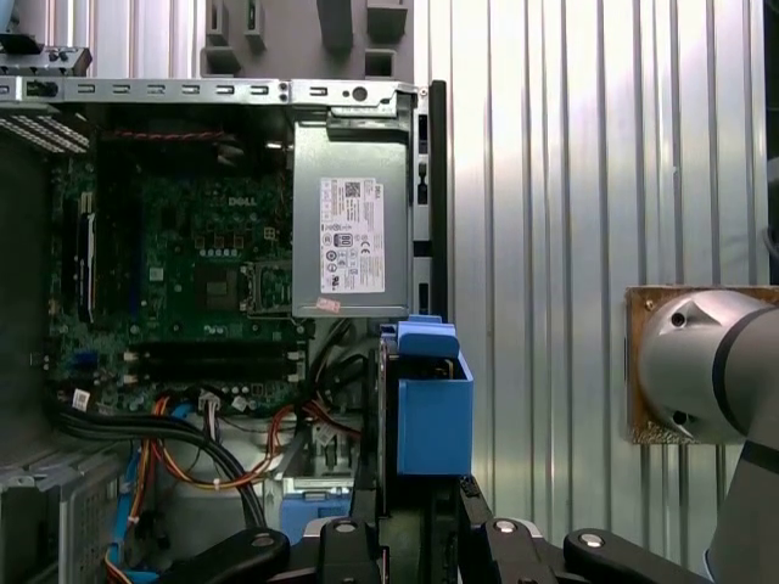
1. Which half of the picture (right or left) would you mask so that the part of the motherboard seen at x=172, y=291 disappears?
Left.
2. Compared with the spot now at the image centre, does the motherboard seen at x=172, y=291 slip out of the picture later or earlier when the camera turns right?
Earlier.
